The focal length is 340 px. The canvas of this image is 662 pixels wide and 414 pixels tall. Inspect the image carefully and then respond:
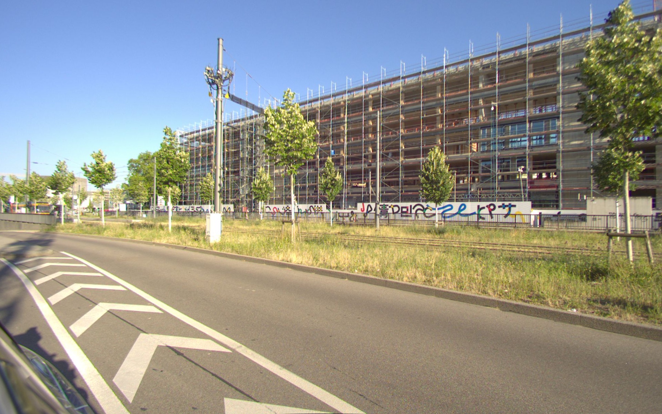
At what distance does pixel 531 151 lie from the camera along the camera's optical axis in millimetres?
39379

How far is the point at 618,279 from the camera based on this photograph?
263 inches

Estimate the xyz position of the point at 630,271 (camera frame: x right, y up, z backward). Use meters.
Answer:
(5.87, -1.23, -6.63)

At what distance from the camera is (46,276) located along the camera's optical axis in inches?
312

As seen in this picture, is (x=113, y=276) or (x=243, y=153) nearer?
(x=113, y=276)

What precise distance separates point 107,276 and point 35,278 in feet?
5.11

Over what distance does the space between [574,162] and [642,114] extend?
35.8m

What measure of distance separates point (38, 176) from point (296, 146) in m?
40.6

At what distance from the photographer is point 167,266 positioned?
908 centimetres

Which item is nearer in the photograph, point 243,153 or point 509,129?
point 509,129

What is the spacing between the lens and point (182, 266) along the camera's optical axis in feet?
30.5

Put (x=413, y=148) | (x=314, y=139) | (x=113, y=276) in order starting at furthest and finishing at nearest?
1. (x=413, y=148)
2. (x=314, y=139)
3. (x=113, y=276)

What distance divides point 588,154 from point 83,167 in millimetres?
46553

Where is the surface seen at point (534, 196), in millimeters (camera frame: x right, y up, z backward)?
(23583, 1037, -38785)

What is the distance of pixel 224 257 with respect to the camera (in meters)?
10.6

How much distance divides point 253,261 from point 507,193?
38369 millimetres

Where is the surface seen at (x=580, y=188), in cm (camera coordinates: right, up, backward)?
(2581, 167, -3488)

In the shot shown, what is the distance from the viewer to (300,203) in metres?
61.7

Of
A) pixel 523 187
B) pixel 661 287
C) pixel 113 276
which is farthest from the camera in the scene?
pixel 523 187

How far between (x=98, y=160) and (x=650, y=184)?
159 feet

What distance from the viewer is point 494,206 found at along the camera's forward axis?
3501 cm

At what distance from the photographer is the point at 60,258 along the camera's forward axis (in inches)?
432

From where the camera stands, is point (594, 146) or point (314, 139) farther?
point (594, 146)
